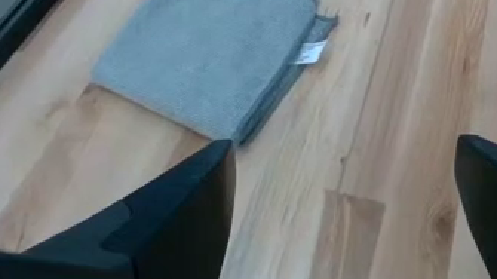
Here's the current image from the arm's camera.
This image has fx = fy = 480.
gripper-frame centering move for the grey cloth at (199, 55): Left 0.092 metres, then down 0.064 metres.
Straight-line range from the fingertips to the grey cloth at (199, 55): 0.300 metres.
